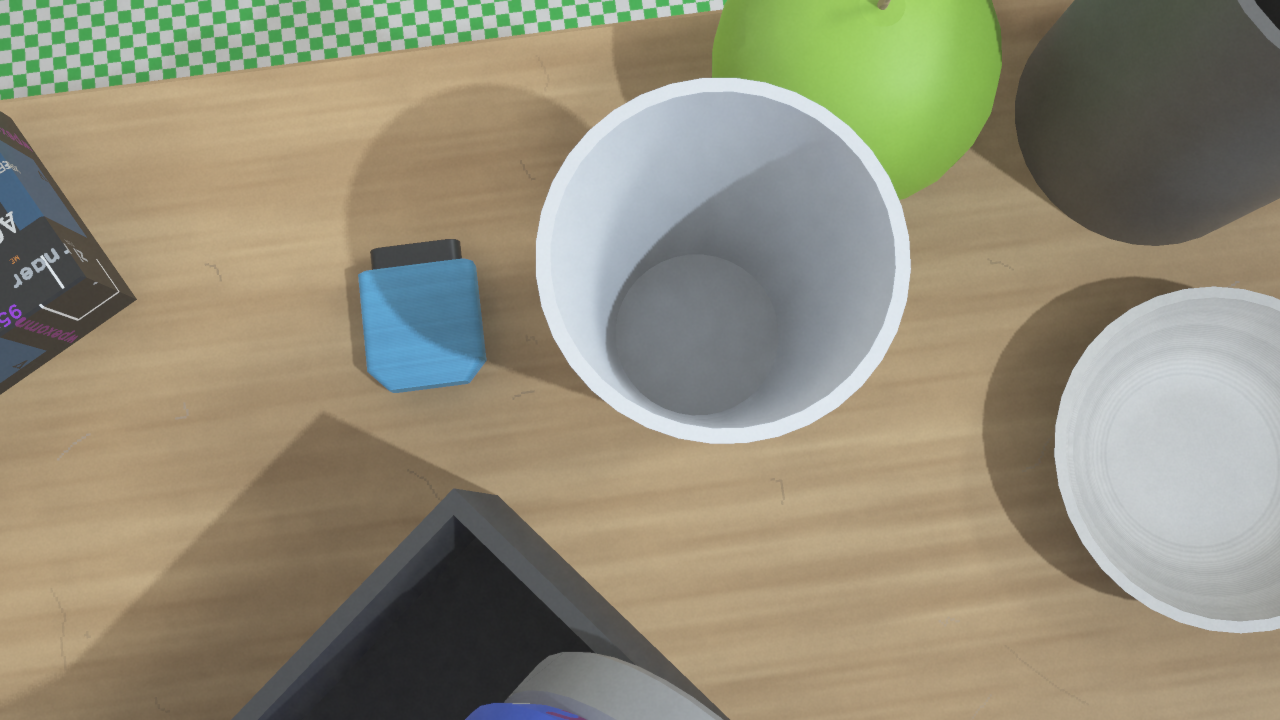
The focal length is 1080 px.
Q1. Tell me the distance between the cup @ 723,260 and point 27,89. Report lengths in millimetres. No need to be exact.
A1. From the cup @ 723,260 to point 27,89 it is 1300 millimeters.

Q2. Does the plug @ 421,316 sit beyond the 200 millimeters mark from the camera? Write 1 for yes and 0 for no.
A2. 1

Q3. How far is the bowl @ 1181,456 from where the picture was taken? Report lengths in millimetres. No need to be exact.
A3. The depth of the bowl @ 1181,456 is 304 millimeters.

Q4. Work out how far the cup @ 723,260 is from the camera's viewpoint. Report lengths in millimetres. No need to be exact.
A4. The cup @ 723,260 is at a depth of 312 millimeters.

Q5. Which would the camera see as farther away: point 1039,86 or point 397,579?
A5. Comparing how far point 1039,86 and point 397,579 are from the camera, the farther is point 1039,86.

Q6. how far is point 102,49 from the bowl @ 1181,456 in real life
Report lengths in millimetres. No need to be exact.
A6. The 3D distance between the bowl @ 1181,456 and point 102,49 comes to 1365 millimeters.

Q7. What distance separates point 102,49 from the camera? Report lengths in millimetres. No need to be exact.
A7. Measured from the camera, point 102,49 is 1321 millimeters away.

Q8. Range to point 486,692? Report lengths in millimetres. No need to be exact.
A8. In camera coordinates, point 486,692 has a depth of 295 millimeters.

